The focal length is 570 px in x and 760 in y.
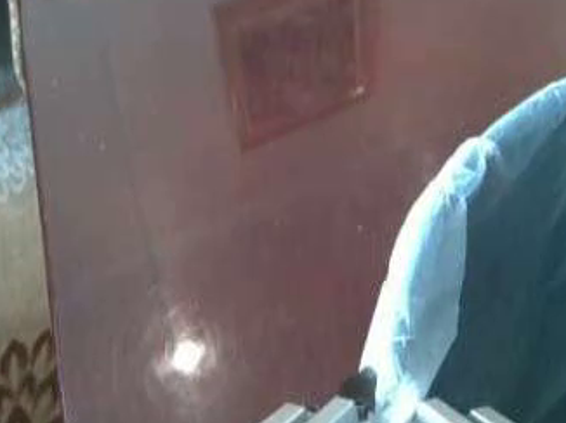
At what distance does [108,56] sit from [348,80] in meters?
0.34

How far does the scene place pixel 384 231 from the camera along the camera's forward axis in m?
0.61

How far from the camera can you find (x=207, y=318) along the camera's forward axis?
1.886ft

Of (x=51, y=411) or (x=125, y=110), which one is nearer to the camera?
(x=125, y=110)

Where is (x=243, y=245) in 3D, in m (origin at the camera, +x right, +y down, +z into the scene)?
(-0.039, 0.028, 0.621)

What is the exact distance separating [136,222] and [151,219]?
0.02 metres

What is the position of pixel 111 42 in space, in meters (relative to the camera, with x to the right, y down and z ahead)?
(-0.242, -0.183, 0.847)

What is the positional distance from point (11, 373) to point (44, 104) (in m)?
0.58

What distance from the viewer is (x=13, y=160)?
4.909 feet

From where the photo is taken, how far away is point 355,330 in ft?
1.80

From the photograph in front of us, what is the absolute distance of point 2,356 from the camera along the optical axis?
1.21 metres

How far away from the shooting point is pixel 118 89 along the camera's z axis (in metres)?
0.79

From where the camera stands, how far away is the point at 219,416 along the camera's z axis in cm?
51.4

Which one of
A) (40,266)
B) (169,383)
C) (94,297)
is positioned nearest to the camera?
(169,383)

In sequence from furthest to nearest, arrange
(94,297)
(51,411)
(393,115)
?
(51,411), (393,115), (94,297)

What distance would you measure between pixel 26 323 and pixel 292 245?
2.769ft

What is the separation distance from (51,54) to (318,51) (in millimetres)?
380

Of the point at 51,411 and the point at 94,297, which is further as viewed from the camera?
the point at 51,411

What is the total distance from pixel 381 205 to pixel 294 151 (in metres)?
0.12

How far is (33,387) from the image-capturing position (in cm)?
116.8

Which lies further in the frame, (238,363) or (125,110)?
(125,110)

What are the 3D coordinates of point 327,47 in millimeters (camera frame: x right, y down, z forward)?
(67, -176, 803)

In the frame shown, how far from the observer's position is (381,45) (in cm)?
79.3
